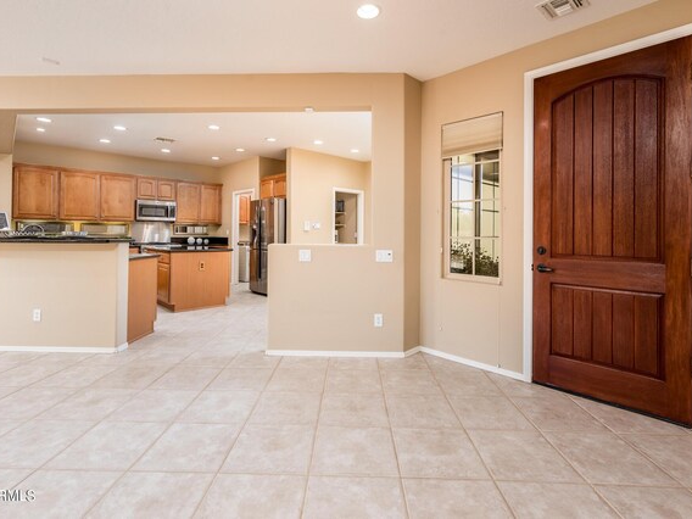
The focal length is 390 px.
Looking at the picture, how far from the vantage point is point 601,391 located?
2676 mm

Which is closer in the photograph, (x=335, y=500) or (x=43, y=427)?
(x=335, y=500)

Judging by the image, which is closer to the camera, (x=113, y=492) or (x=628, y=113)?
(x=113, y=492)

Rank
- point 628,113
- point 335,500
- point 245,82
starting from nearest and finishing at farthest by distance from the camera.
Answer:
point 335,500
point 628,113
point 245,82

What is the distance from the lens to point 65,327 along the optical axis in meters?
3.60

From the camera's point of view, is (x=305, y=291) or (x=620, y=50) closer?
(x=620, y=50)

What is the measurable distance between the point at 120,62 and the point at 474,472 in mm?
4030

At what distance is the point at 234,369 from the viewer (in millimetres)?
3222

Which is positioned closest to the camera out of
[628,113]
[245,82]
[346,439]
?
[346,439]

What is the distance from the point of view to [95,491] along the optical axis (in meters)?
1.62

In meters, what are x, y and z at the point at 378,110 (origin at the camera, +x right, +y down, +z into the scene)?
(0.29, -1.37, 3.55)

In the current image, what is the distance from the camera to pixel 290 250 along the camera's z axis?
365 cm

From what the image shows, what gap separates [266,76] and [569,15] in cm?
243

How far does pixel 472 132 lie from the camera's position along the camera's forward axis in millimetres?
3388

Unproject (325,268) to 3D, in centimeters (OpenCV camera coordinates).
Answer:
(-19, 9, 363)

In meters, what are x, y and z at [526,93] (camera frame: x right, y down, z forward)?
(1.40, -1.29, 3.03)

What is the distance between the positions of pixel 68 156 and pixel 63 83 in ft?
13.4

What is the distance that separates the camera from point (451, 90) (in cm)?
354

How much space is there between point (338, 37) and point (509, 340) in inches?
108

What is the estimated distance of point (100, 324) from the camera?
361 cm

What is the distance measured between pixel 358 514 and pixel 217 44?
3.26m

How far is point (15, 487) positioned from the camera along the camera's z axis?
164 centimetres

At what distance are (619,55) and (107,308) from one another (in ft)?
15.0
